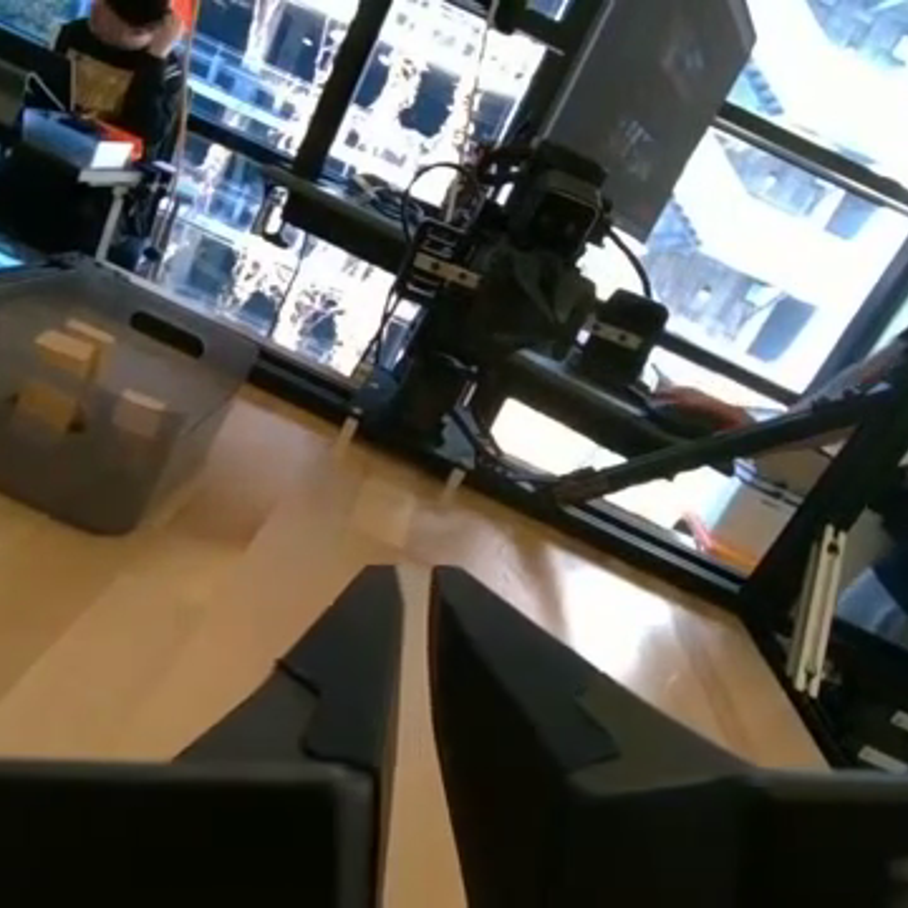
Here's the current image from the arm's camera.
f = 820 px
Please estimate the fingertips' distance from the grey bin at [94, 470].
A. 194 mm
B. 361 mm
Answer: B
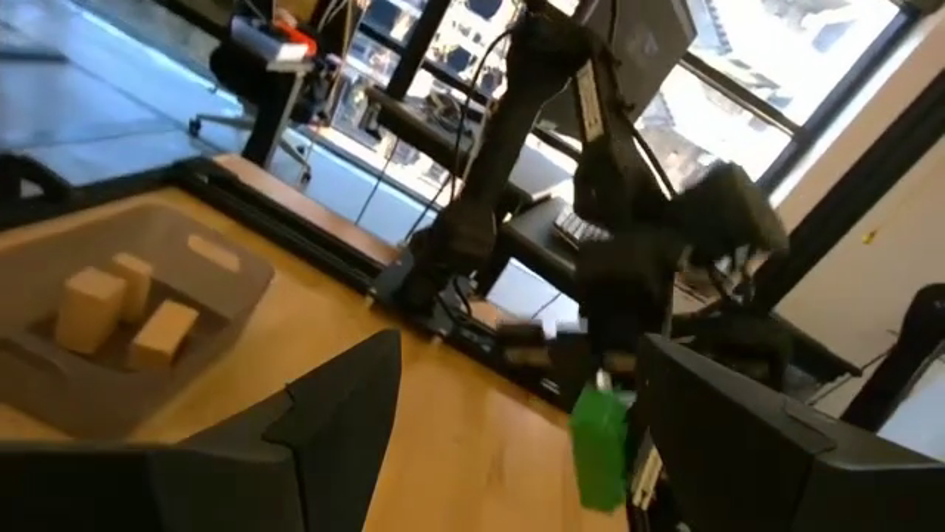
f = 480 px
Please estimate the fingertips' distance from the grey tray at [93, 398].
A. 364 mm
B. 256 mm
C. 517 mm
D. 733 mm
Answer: A
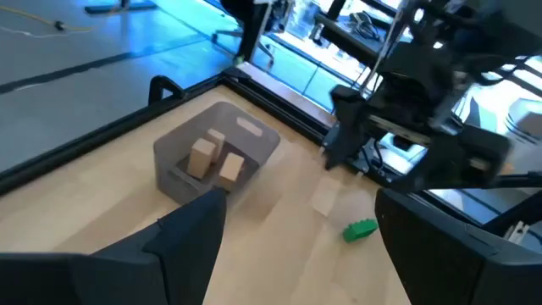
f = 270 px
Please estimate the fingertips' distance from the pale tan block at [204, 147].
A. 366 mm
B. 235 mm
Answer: A
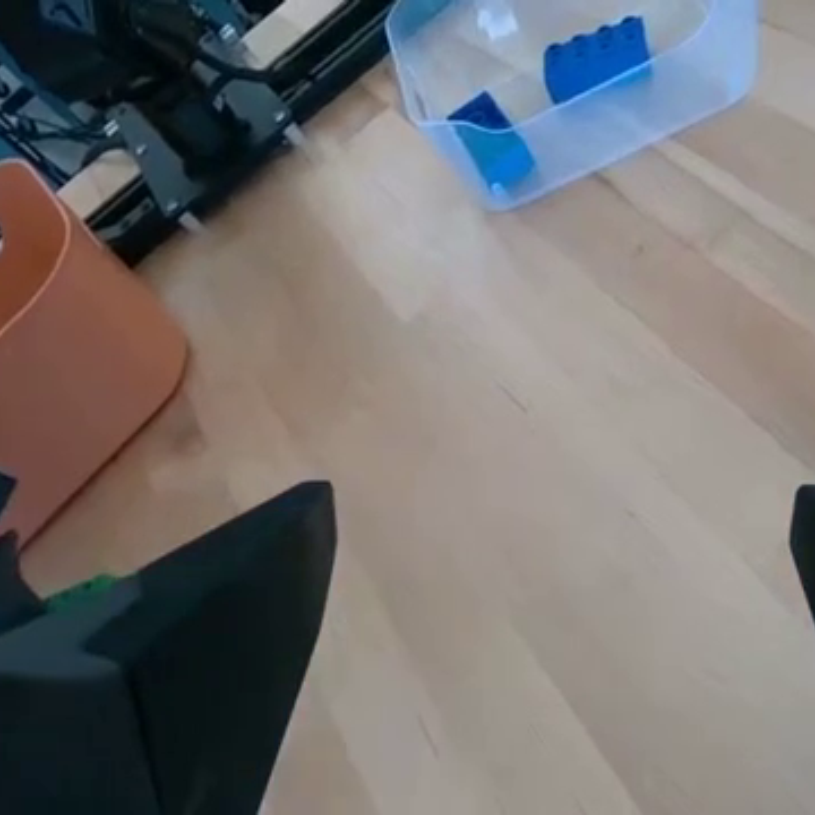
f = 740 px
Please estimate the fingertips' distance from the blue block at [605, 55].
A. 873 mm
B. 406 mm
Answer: B
